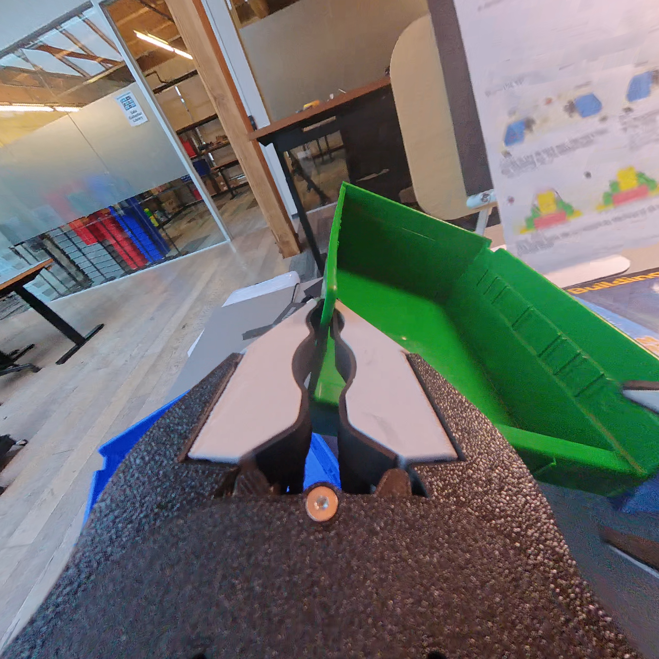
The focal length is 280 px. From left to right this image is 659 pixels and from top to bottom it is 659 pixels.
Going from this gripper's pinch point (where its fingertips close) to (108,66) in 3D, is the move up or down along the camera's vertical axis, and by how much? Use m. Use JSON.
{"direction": "up", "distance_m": 2.892}

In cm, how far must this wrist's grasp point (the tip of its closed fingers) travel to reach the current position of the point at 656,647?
29.4

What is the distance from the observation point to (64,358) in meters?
2.555

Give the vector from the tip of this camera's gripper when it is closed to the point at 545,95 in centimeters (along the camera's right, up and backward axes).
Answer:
(25.5, 26.2, -17.4)

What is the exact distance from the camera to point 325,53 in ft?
9.350

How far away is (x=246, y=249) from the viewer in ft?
11.246

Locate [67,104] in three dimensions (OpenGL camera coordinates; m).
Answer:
(-3.023, 2.596, -3.185)

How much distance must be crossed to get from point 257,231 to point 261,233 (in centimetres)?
22.2

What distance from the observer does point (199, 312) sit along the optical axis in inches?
96.66

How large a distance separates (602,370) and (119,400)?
2.273 meters

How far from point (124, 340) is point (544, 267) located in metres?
3.028

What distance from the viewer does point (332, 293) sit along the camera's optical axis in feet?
0.397

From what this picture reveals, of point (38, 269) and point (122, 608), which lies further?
point (38, 269)

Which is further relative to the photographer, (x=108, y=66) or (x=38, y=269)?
(x=108, y=66)

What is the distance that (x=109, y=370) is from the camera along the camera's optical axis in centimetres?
216.3

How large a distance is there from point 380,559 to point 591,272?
0.512 m

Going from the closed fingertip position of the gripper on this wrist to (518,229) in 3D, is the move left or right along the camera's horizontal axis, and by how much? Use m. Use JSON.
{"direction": "right", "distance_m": 0.252}

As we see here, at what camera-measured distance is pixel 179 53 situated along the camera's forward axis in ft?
13.755

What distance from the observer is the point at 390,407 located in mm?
77

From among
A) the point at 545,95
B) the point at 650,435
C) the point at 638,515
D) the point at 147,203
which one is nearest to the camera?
the point at 650,435

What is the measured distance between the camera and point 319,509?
0.052 meters

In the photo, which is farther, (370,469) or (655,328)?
(655,328)

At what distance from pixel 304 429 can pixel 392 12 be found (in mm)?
4108

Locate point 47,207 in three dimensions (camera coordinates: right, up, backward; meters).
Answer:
(-3.789, 1.644, -3.715)

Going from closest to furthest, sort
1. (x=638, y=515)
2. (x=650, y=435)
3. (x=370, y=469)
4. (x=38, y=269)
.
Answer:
(x=370, y=469), (x=650, y=435), (x=638, y=515), (x=38, y=269)

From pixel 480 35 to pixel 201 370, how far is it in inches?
25.64

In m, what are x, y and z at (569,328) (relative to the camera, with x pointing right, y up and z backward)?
(0.193, 0.001, -0.222)
